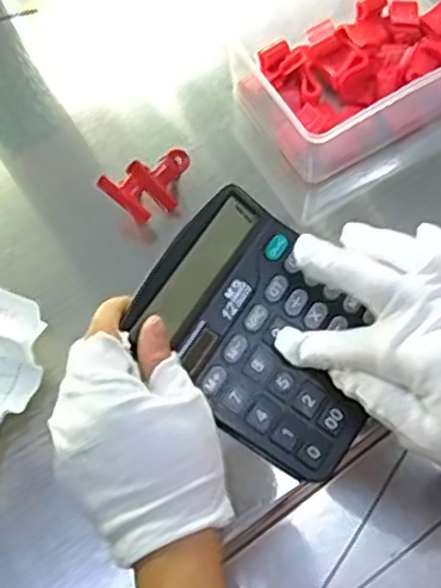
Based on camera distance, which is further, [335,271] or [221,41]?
[221,41]

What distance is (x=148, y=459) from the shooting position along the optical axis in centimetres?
36.3

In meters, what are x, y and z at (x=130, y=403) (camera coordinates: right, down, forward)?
(-0.044, 0.054, 0.362)

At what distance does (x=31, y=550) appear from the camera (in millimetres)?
409

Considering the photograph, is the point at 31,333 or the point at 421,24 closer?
the point at 31,333

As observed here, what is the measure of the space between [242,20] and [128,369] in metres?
0.65

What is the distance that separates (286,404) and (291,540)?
2.380ft

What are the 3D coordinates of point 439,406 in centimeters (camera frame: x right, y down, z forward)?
(10.6, 5.4, 35.3)

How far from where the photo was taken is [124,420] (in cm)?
36.0

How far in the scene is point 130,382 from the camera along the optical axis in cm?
37.1

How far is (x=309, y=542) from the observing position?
41.85 inches

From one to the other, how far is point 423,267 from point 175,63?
2.069ft

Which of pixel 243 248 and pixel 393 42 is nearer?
pixel 243 248

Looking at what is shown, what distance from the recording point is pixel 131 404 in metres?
0.36

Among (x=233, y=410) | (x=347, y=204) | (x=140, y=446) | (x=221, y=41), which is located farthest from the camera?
(x=221, y=41)

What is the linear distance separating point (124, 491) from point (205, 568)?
54 millimetres

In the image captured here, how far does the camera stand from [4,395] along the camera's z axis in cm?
41.1

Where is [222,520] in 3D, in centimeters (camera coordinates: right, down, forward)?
(0.1, 11.2, 36.7)

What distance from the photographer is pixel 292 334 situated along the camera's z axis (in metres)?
0.41

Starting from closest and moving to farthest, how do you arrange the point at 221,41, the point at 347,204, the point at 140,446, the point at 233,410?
the point at 140,446 < the point at 233,410 < the point at 347,204 < the point at 221,41

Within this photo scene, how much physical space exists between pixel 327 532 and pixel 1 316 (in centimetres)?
77.8

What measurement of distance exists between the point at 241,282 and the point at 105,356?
9.5 cm

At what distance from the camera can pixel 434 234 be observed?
0.41 meters
